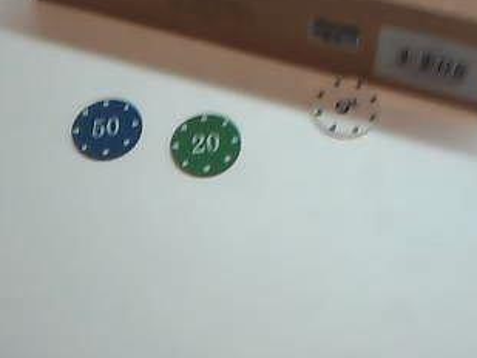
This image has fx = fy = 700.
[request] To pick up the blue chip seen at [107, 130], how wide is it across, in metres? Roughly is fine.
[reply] 0.04
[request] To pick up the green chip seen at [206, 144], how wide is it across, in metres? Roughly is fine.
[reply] 0.04
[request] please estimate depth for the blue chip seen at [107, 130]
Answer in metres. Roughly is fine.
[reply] 0.39
